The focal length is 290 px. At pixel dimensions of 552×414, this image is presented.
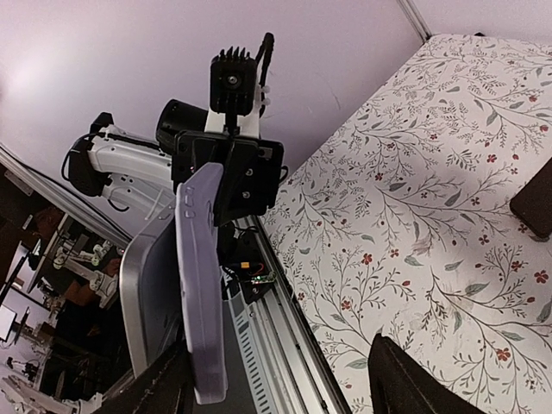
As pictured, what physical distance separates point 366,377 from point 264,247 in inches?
14.30

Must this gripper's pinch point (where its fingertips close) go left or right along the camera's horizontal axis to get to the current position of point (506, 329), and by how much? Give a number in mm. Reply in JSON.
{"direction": "right", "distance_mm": 246}

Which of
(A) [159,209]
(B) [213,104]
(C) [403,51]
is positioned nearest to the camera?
(B) [213,104]

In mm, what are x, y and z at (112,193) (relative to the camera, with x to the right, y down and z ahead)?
(-280, -21, 447)

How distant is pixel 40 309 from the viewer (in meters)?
2.679

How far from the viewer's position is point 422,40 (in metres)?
0.710

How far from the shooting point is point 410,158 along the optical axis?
18.81 inches

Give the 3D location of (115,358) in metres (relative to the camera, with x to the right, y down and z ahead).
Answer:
(-1.831, 1.721, 2.669)

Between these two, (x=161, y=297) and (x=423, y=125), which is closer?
(x=161, y=297)

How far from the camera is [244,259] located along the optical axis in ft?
1.901

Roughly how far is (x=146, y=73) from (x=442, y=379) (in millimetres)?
757

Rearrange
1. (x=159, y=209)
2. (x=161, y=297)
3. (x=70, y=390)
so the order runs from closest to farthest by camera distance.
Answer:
(x=161, y=297), (x=159, y=209), (x=70, y=390)

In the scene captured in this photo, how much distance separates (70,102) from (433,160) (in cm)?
76.8

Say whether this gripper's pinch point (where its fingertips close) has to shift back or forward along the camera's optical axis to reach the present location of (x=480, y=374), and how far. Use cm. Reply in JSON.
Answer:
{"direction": "forward", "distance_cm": 12.9}

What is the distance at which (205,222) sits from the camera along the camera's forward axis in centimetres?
10.1

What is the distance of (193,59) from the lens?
593 millimetres

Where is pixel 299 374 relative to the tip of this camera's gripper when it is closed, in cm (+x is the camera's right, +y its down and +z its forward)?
(3.1, 19.4, 28.8)

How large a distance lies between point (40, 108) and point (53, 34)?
178 mm

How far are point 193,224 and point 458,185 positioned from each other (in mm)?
409

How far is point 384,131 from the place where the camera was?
0.569 m

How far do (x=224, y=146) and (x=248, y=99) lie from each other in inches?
1.72

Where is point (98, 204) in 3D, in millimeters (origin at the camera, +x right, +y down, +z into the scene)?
(-463, -3, 668)

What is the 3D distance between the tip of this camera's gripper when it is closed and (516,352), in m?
0.290

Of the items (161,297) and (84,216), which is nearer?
(161,297)

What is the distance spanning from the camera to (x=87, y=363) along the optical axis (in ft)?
8.058

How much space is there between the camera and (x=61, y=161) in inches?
23.34
